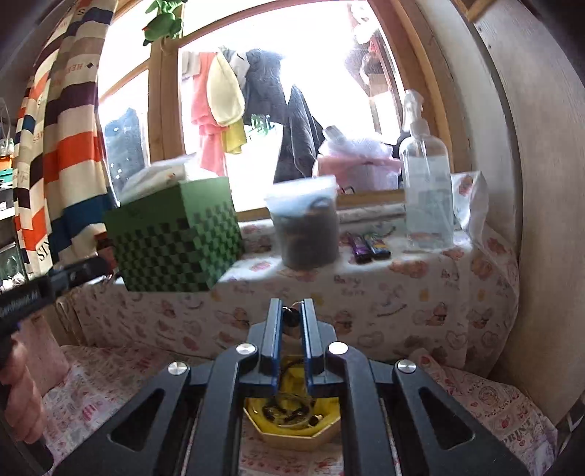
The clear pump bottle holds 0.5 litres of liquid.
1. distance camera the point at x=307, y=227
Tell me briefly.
0.252 m, roughly.
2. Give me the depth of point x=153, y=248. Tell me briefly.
Maybe 0.243 m.
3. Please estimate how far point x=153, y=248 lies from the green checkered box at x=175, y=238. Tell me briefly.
Close to 0.043 m.
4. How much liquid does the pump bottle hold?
The pump bottle holds 0.5 litres of liquid.
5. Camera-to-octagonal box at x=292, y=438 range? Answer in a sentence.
I'd say 0.147 m.
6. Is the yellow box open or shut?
Open
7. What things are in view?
A green checkered box, a dark-filled container, a clear pump bottle, a yellow box of small items, a striped curtain, patterned cloth and hanging clothes are in view.
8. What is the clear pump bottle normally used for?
Dispensing liquid
